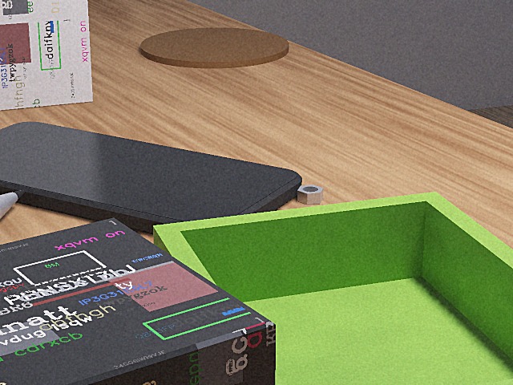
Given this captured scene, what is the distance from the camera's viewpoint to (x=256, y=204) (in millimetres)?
448

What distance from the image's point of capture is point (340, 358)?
343 mm

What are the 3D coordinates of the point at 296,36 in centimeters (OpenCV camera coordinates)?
(11.1, -43.7, 321.1)

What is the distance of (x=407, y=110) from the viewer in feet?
1.955

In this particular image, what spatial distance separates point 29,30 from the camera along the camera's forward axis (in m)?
0.585

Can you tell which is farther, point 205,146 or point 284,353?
point 205,146

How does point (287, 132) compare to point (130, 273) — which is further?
point (287, 132)

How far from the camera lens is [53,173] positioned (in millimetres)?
480

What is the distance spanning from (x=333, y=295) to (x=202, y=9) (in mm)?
489

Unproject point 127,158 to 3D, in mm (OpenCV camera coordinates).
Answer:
(-56, -15, 499)

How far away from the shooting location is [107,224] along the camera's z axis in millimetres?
259

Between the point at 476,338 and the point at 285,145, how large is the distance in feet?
0.675

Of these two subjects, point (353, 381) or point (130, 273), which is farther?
point (353, 381)

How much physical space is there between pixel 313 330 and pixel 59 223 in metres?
0.135

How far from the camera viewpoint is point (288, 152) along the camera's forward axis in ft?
1.744

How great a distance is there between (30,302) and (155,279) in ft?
0.084

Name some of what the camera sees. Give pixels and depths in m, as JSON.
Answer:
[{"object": "nut", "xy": [310, 194], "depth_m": 0.467}, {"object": "coaster", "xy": [214, 47], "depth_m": 0.708}]

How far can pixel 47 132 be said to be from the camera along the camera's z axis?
1.749 feet
